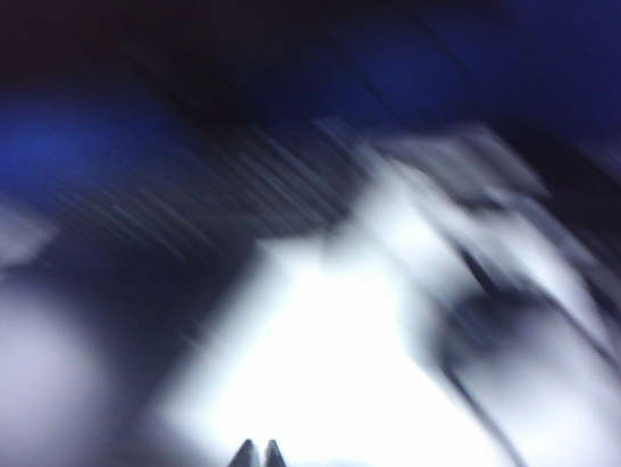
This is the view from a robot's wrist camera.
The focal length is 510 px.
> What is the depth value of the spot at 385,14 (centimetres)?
It's roughly 45.3 centimetres from the lens.
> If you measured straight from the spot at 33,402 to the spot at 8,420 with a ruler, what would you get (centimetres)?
Somewhere around 1.5 centimetres.
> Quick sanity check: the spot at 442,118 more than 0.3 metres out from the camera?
yes
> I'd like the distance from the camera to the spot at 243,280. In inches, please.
Around 15.0 inches.
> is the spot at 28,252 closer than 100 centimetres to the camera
yes
